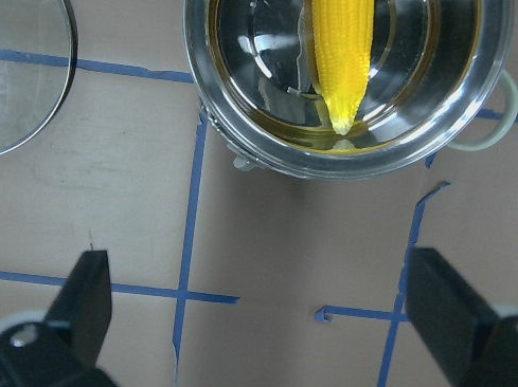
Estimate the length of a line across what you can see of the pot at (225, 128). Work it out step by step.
Real size ≈ 23.1 cm
Opposite edges: (184, 34), (510, 34)
Size in the image = 510 - 184 = 326 px
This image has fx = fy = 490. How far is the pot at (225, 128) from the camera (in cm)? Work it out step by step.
Depth = focal length · real size / size in the image = 490 · 23.1 / 326 = 34.7 cm
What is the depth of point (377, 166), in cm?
36.0
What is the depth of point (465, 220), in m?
0.499
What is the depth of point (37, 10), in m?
0.471
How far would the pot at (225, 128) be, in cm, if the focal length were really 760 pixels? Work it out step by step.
Depth = focal length · real size / size in the image = 760 · 23.1 / 326 = 53.9 cm
